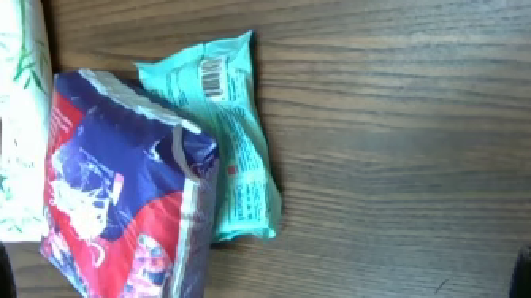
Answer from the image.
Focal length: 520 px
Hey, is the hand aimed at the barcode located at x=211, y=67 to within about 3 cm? nope
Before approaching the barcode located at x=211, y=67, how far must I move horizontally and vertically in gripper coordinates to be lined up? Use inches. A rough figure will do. The gripper should go 1 in to the left and 2 in down.
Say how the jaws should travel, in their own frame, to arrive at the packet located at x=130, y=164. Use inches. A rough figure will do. The hand-frame displacement from the fingertips to the packet located at x=130, y=164 is 3 in to the left, 3 in down and 6 in forward.
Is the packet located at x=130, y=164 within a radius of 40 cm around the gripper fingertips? yep
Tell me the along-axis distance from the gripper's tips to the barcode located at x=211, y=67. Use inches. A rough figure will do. Looks like 8 in.
